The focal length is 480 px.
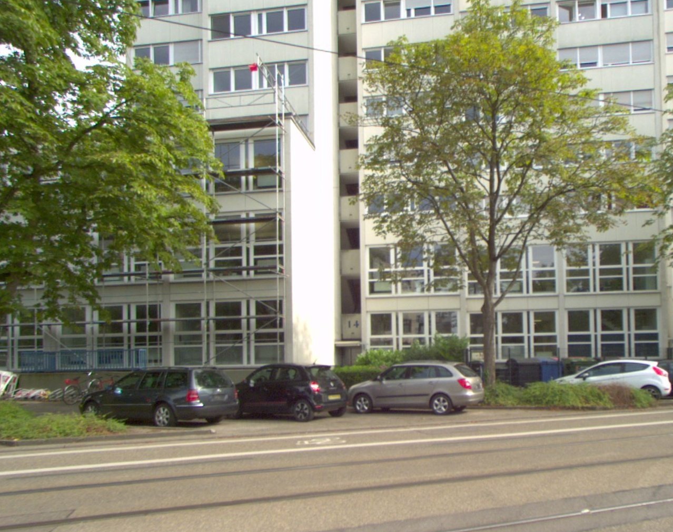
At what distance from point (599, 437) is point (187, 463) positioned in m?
9.28

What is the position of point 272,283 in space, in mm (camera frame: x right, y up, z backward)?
(-2491, -803, -20820)

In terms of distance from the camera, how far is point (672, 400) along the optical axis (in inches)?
516

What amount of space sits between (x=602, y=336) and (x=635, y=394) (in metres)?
12.1

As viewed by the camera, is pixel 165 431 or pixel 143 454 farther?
pixel 165 431

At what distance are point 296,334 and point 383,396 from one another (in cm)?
771

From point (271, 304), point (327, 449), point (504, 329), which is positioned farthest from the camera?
point (504, 329)

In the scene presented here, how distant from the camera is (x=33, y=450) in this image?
948 cm

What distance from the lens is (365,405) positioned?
540 inches

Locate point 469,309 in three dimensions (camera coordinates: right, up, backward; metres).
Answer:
(7.74, -2.44, -26.70)

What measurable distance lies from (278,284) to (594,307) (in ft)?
56.7

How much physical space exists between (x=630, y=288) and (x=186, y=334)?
22851 millimetres

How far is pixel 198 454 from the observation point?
8815mm

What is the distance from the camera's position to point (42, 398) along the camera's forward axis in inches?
806

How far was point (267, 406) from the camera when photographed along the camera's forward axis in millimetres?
12735

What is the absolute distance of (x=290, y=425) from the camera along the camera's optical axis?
12.5 metres

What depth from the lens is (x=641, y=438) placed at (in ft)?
32.8

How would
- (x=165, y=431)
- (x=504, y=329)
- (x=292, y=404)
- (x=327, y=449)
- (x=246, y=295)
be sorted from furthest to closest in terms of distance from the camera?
(x=504, y=329) > (x=246, y=295) > (x=292, y=404) > (x=165, y=431) > (x=327, y=449)

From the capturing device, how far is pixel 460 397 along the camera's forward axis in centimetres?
1215

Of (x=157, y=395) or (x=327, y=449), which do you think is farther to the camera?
(x=157, y=395)

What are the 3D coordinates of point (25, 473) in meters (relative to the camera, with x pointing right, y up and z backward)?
(-4.91, -3.35, -8.03)

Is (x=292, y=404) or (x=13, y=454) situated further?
(x=292, y=404)

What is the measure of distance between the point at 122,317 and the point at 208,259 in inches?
193
